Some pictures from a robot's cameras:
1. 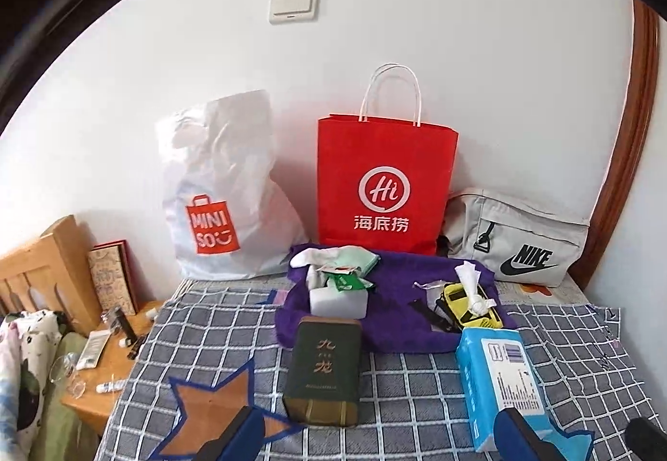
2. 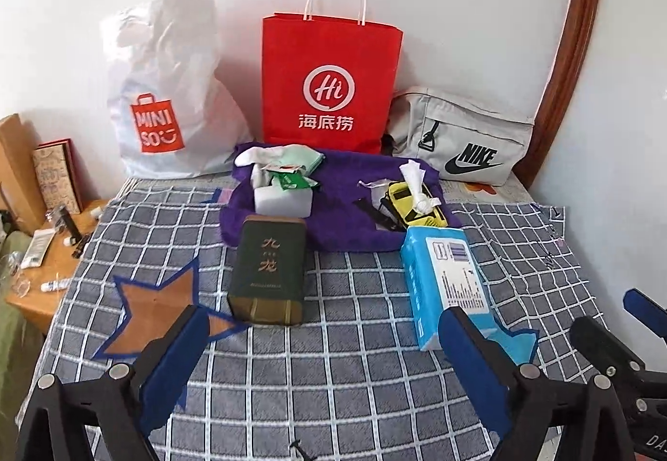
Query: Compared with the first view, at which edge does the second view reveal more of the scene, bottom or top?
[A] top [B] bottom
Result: B
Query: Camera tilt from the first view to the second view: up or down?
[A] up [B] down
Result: B
